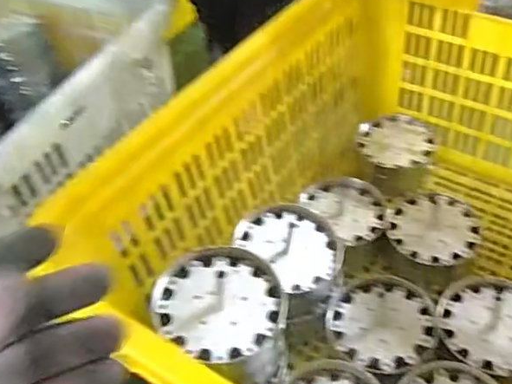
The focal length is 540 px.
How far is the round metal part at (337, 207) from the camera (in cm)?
97.6
